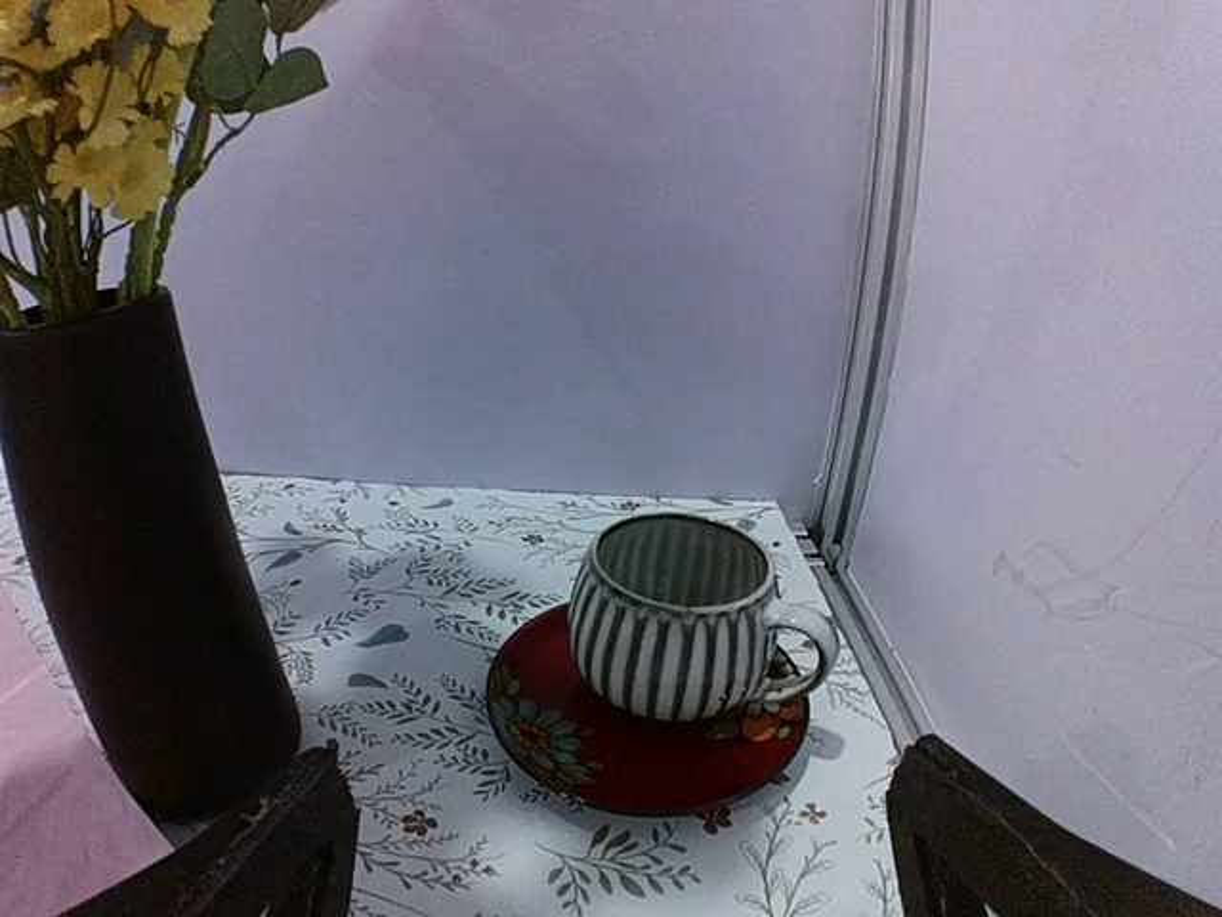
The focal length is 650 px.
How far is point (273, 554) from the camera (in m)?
0.417
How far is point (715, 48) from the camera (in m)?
0.400
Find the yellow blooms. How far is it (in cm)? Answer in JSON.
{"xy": [96, 117], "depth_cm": 11.1}
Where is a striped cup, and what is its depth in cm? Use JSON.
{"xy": [678, 612], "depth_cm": 25.9}
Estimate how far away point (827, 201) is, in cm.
44.4
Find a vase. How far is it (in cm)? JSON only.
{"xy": [134, 574], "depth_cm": 17.5}
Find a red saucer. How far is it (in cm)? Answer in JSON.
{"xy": [573, 736], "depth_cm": 28.6}
